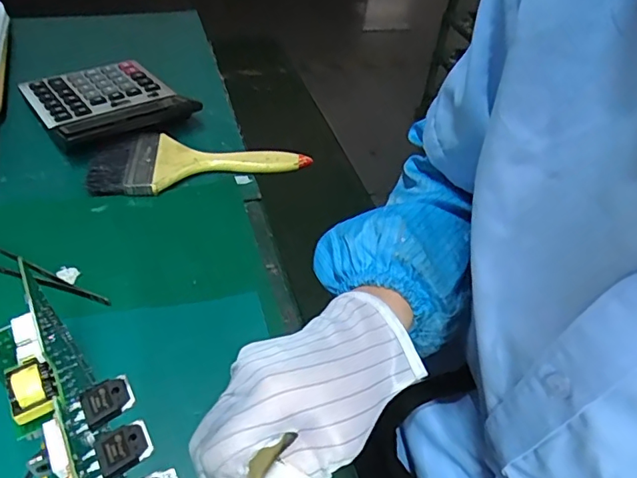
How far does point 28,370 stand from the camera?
0.22 m

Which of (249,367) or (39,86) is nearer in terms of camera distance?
(249,367)

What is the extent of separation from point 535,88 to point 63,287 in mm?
339

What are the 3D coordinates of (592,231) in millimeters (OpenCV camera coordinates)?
(119, -3, 235)

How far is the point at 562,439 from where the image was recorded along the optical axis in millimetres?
242

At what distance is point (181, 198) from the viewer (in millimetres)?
476

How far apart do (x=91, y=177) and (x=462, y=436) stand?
384 mm

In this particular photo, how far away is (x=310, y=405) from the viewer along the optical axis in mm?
252

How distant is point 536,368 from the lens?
24.8cm

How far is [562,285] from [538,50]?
0.11m

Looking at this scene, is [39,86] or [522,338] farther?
[39,86]

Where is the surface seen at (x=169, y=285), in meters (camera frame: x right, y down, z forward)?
(-0.118, 0.036, 0.395)

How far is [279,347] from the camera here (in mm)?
285

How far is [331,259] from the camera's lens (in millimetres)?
365

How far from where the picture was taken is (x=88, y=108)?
21.15 inches

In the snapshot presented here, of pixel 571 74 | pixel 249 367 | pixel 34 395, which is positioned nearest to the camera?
pixel 34 395

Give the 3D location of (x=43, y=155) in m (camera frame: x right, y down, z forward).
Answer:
(-0.282, -0.085, 0.503)

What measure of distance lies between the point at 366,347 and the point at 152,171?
29.1 cm

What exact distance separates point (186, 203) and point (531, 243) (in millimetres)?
313

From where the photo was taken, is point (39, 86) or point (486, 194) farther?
point (39, 86)

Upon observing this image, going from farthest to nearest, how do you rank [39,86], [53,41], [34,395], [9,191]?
[53,41] → [39,86] → [9,191] → [34,395]

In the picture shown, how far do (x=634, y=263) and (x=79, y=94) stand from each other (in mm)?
562

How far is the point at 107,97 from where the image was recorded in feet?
1.85
